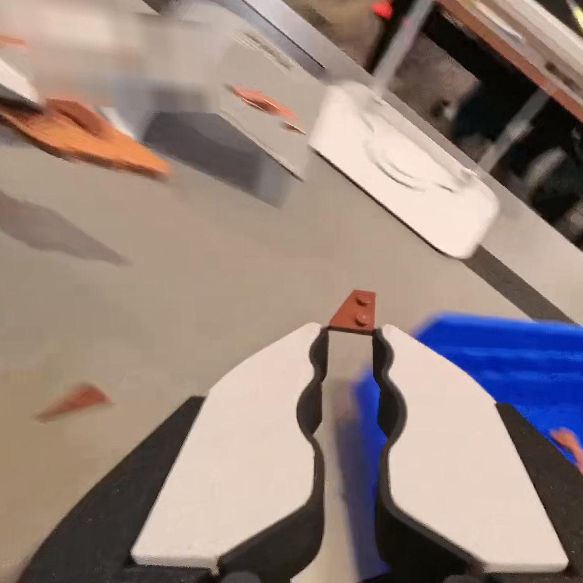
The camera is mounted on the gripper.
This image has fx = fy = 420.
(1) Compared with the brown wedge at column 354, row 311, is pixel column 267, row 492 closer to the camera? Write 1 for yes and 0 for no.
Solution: 1
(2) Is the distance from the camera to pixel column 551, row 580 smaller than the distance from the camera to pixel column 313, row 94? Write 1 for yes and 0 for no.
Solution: 1
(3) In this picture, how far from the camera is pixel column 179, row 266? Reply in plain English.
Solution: Relative to the camera, pixel column 179, row 266 sits at a depth of 30.4 centimeters.
